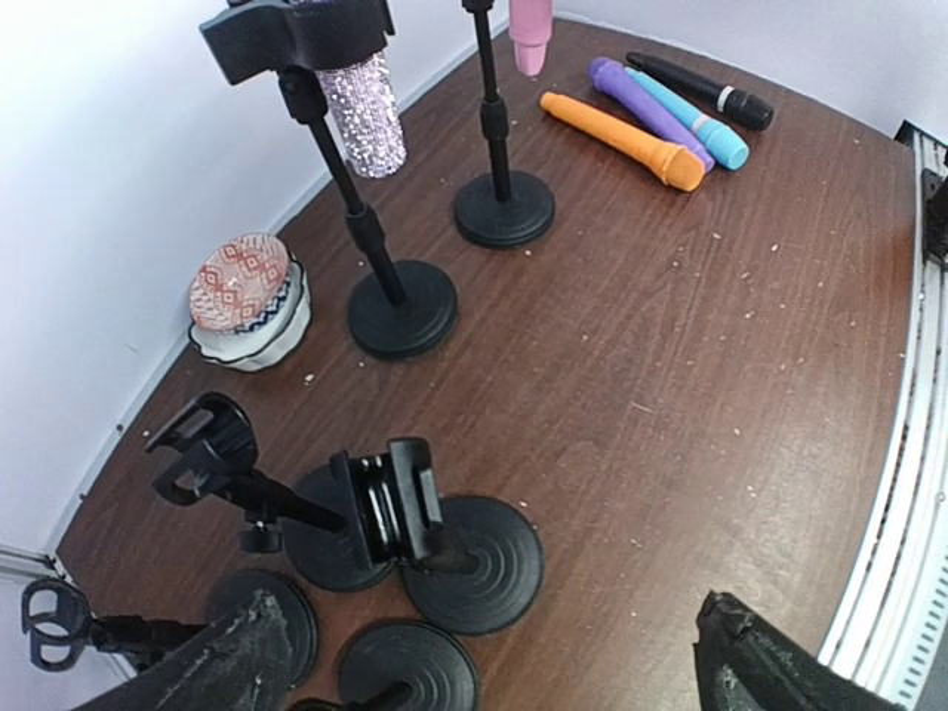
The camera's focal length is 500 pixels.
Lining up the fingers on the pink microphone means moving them 2.3 cm to the right and 19.2 cm up.
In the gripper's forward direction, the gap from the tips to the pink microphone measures 31.4 cm.
